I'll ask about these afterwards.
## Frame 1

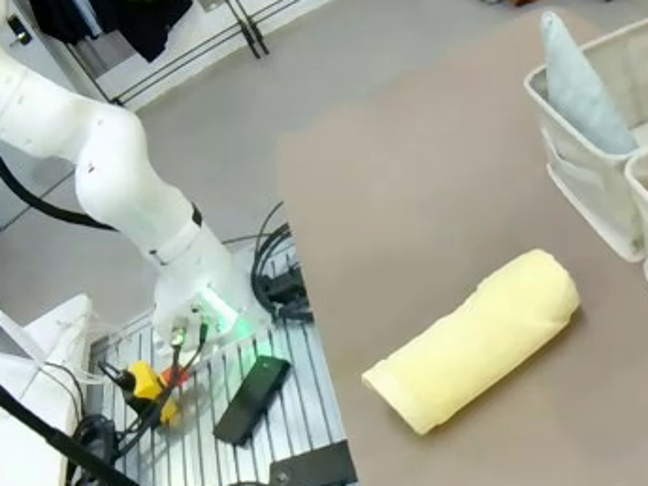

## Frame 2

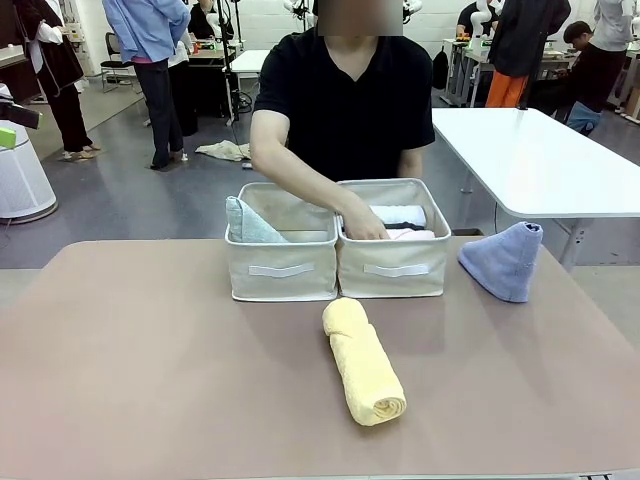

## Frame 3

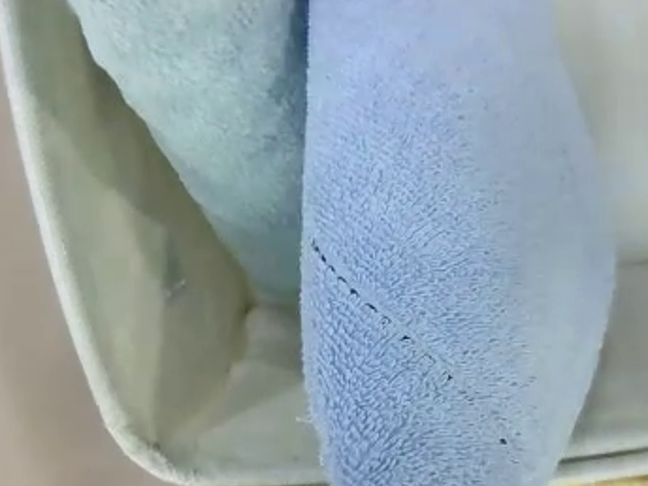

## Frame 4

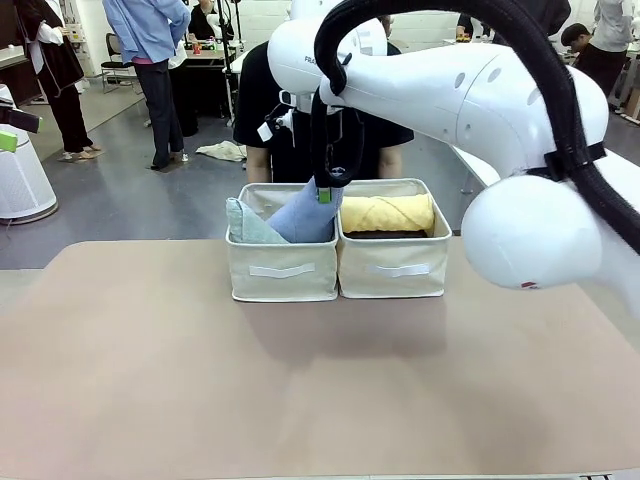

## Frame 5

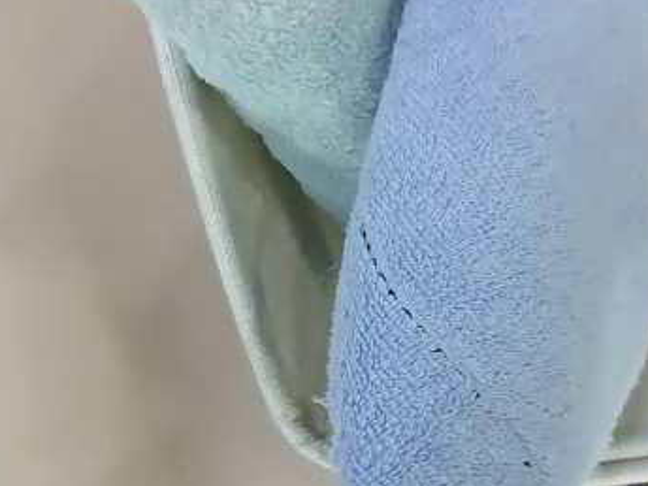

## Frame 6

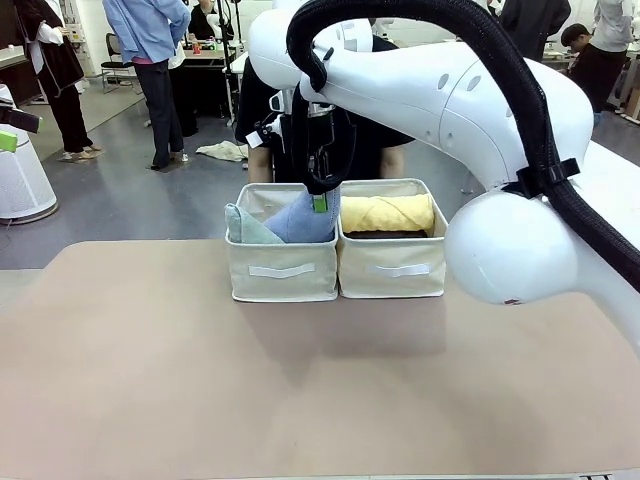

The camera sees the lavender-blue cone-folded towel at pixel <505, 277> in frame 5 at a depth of 10 cm.
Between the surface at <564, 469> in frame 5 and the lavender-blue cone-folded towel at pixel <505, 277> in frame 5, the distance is 3 cm.
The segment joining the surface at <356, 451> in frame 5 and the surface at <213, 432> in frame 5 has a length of 32 cm.
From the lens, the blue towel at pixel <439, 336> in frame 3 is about 11 cm away.
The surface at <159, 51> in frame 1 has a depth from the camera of 428 cm.
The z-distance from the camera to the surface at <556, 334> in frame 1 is 64 cm.
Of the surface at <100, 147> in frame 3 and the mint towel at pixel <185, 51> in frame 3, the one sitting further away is the surface at <100, 147> in frame 3.
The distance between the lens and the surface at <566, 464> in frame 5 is 9 cm.
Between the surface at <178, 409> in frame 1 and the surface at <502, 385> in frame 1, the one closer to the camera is the surface at <502, 385> in frame 1.
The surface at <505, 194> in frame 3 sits 13 cm from the camera.
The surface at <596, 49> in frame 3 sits 28 cm from the camera.
